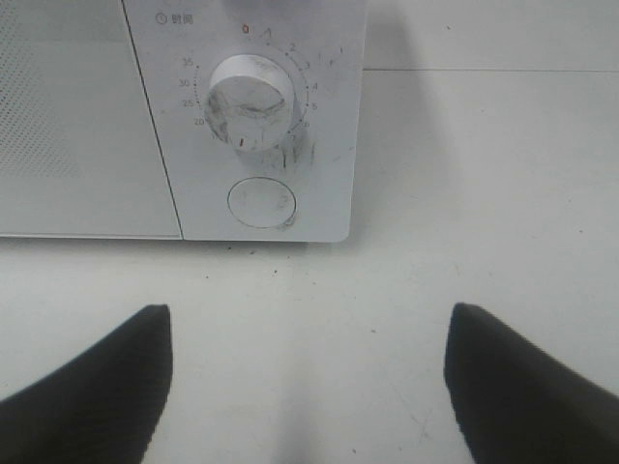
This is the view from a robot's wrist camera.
[request] As seen from the wrist camera, should the white microwave located at column 190, row 120 be pushed left or right so that it lines up with the gripper?
[reply] right
[request] Is the lateral offset of the round button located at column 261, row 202 from the gripper's approach axis at most 50 mm?
[reply] yes
[request] Gripper should back off from the white microwave located at column 190, row 120. Down or up in the image?
[reply] down
